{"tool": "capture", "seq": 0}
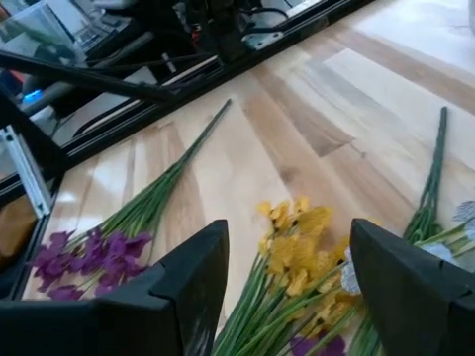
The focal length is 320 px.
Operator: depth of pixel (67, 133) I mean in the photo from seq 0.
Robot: 27.4 inches
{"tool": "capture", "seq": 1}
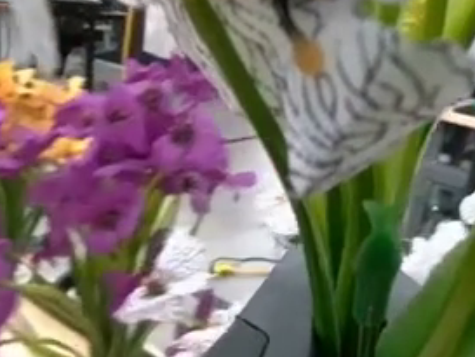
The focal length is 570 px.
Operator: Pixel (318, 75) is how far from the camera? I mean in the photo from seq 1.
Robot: 2.5 inches
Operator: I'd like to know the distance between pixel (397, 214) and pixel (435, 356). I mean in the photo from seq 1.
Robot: 0.8 inches
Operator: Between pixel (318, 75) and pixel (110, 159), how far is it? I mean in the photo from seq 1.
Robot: 7.5 inches
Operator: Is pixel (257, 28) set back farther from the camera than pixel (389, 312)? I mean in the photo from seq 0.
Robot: Yep
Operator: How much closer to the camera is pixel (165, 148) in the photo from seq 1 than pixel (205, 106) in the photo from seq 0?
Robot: 10.8 inches
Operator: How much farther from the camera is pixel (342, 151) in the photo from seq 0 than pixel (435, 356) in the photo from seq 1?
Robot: 9.7 inches
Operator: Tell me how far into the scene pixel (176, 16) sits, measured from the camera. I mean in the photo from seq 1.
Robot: 2.7 inches
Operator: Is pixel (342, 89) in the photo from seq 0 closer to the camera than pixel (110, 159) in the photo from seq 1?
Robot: Nope
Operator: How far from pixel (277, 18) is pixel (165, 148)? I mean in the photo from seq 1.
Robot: 7.3 inches
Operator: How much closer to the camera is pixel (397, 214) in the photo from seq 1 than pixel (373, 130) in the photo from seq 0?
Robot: 9.3 inches
